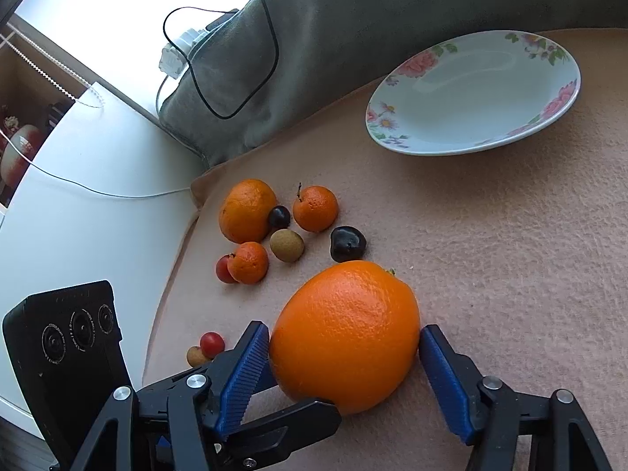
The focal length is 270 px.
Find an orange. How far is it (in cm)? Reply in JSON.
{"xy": [345, 336], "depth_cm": 9.5}
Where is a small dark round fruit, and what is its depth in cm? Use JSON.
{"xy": [348, 242], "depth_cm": 17.5}
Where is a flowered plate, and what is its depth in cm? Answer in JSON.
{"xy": [483, 90], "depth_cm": 16.9}
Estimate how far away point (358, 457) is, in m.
0.11
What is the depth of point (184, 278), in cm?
39.4
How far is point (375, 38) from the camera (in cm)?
20.7
